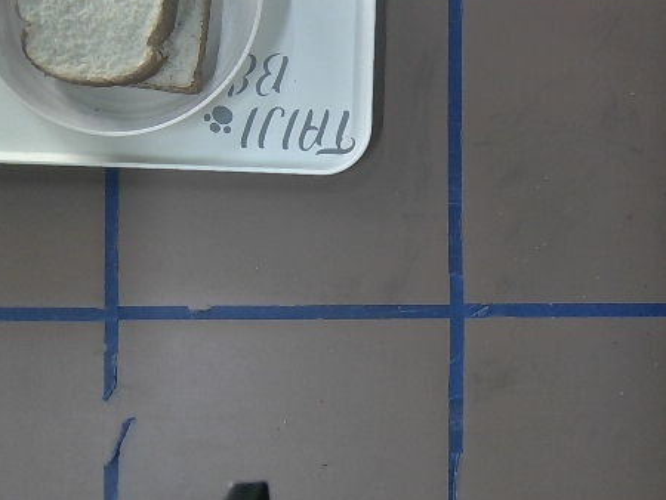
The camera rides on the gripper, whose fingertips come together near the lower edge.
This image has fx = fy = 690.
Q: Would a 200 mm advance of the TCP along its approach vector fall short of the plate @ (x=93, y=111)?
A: Yes
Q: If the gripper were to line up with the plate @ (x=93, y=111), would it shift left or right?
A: Left
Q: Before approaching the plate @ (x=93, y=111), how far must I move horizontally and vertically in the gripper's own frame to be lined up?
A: 248 mm to the left, then 116 mm up
